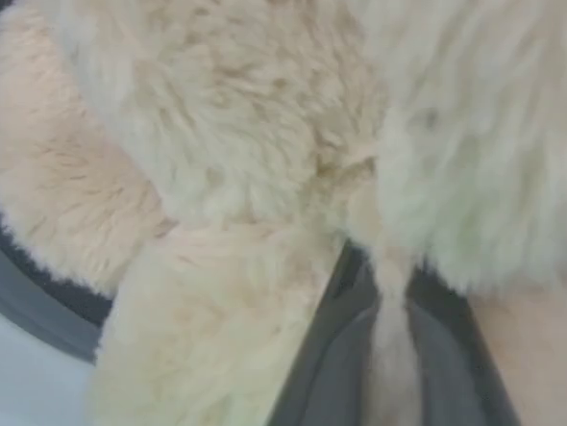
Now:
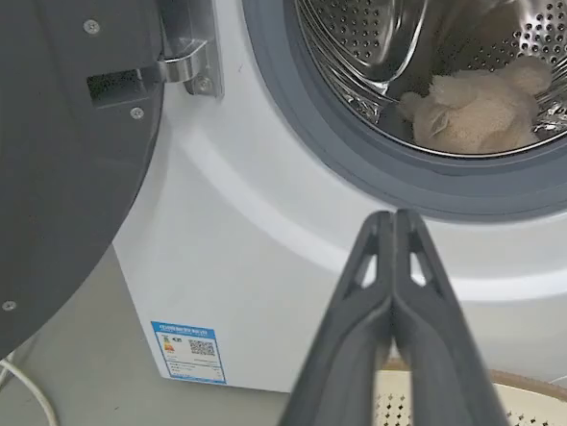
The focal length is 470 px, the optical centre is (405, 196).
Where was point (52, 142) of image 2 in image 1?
out of view
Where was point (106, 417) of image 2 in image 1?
out of view
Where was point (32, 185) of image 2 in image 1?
out of view
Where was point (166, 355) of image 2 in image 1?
out of view
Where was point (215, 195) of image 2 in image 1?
out of view
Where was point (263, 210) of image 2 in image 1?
out of view
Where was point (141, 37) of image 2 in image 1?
out of view
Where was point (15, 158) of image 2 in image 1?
out of view
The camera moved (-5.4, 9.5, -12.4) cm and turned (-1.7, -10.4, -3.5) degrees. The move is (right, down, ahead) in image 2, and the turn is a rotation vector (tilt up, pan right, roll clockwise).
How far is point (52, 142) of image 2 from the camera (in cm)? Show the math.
Same point in image 1: out of view, so can't triangulate
Depth by eye ≈ 26.8 cm
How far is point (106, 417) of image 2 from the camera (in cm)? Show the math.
Same point in image 1: out of view, so can't triangulate
Depth by eye ≈ 54.4 cm
